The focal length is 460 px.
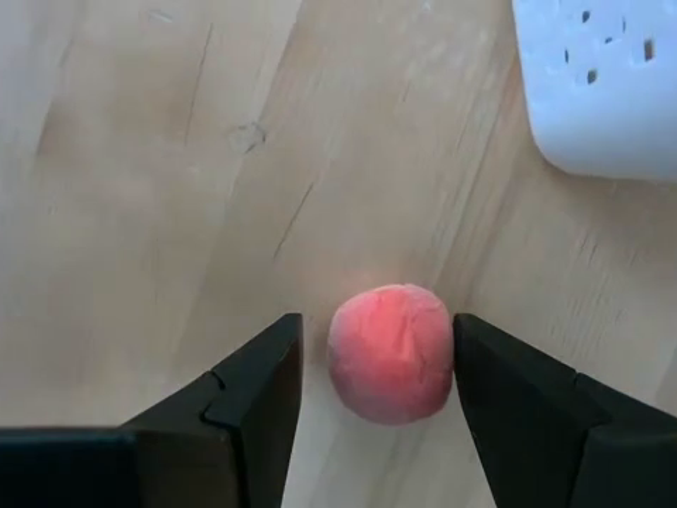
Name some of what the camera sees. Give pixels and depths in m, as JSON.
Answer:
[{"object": "tub", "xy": [652, 99], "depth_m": 0.071}, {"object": "pink-red ball", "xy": [391, 354], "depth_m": 0.101}]

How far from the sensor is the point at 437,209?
0.12 m

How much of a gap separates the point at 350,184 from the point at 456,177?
0.03 metres

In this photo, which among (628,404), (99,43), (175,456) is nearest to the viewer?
(175,456)

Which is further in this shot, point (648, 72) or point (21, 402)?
point (21, 402)

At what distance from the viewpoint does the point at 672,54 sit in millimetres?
65

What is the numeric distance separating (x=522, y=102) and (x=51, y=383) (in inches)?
5.41

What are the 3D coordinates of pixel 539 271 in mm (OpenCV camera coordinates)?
(55, 5, 124)

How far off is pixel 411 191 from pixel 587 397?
6.6cm

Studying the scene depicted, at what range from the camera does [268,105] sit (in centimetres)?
11.0

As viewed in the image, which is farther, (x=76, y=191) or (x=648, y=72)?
(x=76, y=191)

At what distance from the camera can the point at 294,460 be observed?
4.75 inches

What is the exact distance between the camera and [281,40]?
10.9 cm

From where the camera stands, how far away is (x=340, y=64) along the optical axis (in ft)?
0.36

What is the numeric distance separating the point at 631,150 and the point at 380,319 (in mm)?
59

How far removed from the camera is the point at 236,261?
113 mm

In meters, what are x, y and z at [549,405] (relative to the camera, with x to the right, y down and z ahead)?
(0.031, 0.022, 0.065)

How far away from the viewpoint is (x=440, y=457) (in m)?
0.13
